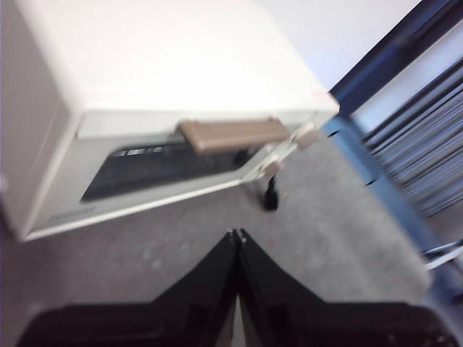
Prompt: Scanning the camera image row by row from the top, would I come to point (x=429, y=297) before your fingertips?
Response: no

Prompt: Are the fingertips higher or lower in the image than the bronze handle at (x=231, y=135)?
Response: lower

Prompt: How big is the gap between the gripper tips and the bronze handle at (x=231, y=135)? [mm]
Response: 171 mm

